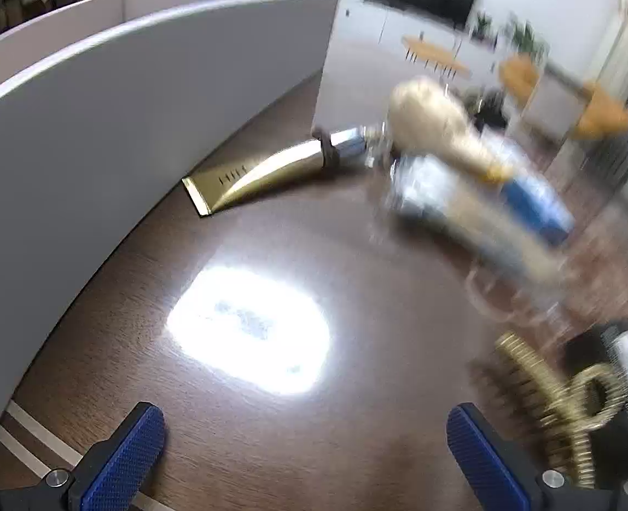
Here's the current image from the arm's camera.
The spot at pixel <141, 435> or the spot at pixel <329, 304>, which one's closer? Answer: spot at pixel <141, 435>
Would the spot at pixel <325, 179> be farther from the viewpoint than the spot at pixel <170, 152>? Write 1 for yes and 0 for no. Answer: 1
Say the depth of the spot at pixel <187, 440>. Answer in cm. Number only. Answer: 10.1
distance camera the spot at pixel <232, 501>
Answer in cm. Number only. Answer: 9.0
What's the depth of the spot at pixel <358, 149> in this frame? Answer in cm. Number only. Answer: 20.9
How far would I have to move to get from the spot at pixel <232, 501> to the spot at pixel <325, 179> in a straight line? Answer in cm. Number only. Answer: 18.0
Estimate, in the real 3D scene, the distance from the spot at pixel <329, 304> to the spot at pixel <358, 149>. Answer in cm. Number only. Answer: 11.1
